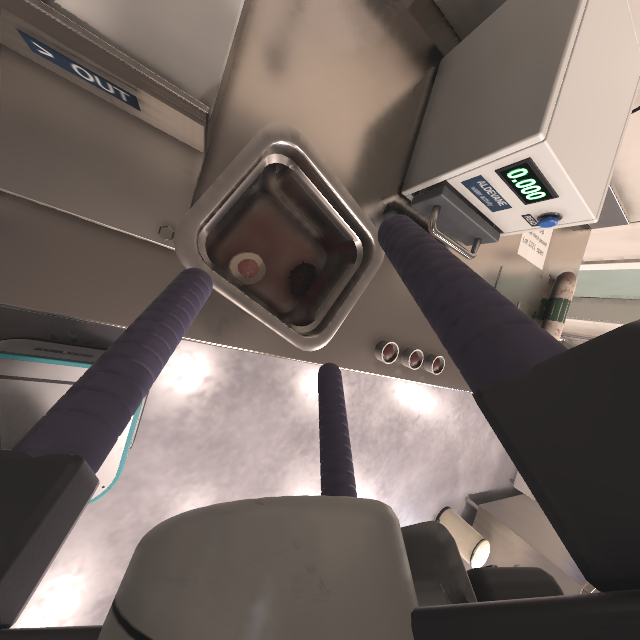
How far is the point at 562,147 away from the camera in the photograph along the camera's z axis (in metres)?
0.257

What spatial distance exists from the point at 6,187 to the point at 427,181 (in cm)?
45.9

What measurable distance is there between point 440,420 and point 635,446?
2.460m

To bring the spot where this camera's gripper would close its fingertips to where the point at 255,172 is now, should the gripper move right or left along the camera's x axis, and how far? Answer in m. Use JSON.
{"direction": "left", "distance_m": 0.053}

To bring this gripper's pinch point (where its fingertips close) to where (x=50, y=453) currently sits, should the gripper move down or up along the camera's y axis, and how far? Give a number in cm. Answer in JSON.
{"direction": "down", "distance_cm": 4.0}

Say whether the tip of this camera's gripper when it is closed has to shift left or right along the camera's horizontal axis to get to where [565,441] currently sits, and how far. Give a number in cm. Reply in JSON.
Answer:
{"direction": "right", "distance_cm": 3.9}

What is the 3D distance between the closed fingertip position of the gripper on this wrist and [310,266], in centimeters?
19.9

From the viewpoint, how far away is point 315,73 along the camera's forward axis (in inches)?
12.27

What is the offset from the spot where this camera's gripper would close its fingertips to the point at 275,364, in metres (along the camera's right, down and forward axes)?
(-0.236, 0.256, 1.167)

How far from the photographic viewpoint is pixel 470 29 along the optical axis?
0.396m

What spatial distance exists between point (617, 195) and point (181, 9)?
1.009 m

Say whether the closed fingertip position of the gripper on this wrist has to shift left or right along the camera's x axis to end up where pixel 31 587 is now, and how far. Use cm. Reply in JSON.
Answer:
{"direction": "left", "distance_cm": 4.7}

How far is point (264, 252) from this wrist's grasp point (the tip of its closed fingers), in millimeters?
200

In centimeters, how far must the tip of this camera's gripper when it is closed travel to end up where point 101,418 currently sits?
10.0

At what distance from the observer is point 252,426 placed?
1298mm

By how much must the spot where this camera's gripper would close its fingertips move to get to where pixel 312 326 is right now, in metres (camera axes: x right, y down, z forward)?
(-0.001, 0.019, 0.136)

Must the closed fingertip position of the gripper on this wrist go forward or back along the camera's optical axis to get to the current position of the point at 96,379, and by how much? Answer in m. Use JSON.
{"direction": "back", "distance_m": 0.076}

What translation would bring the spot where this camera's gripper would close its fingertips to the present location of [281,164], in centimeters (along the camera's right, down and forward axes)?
(-3.1, -14.4, 9.8)

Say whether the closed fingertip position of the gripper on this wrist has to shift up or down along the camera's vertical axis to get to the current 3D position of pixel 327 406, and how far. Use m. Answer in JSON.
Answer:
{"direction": "down", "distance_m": 0.062}

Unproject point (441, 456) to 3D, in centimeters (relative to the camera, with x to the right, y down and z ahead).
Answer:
(111.0, 124.7, 217.8)
